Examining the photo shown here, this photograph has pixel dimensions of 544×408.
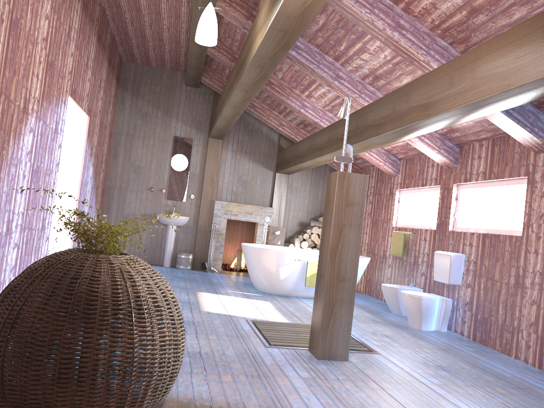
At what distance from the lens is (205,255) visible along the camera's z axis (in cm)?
880

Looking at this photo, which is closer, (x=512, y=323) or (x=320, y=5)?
(x=320, y=5)

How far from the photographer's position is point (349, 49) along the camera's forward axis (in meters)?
5.07

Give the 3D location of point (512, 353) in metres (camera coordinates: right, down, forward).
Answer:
(2.29, 1.42, 4.49)

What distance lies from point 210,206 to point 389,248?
134 inches

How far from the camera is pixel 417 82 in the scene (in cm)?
400

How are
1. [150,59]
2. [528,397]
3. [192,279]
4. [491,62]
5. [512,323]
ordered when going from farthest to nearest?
[150,59]
[192,279]
[512,323]
[528,397]
[491,62]

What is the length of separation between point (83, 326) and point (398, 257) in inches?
223

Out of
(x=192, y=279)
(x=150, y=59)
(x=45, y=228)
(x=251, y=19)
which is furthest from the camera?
(x=150, y=59)

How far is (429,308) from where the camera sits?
530 centimetres

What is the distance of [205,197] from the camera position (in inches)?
347

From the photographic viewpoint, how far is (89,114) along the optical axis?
634 cm

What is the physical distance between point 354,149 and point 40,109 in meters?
3.32

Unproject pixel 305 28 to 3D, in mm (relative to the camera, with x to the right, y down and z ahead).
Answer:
(244, -1290, 3460)

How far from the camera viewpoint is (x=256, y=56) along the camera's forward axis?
13.8 ft

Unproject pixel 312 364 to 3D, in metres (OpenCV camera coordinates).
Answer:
(0.30, 1.19, 3.51)

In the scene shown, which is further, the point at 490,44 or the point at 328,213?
the point at 328,213

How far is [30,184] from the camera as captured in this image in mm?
4221

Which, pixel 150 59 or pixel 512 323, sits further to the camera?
pixel 150 59

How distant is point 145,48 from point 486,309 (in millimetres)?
6365

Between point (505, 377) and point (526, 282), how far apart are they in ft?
3.53

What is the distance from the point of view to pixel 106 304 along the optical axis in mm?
2074

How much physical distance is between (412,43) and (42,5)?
124 inches
